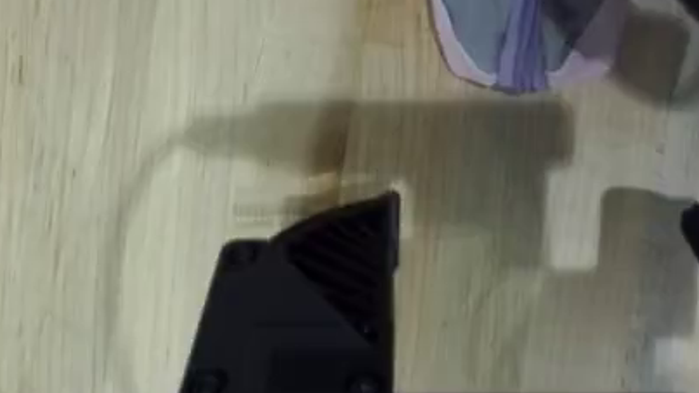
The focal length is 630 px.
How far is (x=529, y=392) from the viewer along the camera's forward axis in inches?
10.94

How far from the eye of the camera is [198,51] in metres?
0.284

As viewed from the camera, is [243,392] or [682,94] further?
[682,94]

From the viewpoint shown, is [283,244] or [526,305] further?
[526,305]

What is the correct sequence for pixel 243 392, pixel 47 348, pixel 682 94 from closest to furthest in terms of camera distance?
1. pixel 243 392
2. pixel 682 94
3. pixel 47 348

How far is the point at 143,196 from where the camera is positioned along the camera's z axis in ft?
0.943

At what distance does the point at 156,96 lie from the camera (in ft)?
0.937

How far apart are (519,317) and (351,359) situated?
0.164 m

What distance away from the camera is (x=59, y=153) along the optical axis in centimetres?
28.9

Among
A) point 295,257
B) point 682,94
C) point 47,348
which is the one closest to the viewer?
point 295,257

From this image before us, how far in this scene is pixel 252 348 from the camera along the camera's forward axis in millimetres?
137

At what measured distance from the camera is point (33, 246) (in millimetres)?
291

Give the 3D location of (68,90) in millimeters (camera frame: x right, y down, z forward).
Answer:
(-123, -47, 288)

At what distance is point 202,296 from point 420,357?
3.95 inches

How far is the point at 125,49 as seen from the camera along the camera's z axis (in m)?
0.286

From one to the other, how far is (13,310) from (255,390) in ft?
0.689

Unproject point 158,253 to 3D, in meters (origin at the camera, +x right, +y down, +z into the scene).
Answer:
(-0.084, 0.025, 0.288)

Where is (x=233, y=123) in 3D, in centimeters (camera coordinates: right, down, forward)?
(-5.1, -3.2, 28.4)

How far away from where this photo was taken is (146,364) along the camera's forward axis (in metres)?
0.290

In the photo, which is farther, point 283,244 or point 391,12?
point 391,12

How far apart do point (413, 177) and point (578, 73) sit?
85mm

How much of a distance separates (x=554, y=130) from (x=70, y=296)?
22.6cm

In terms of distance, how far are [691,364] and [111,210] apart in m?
0.266
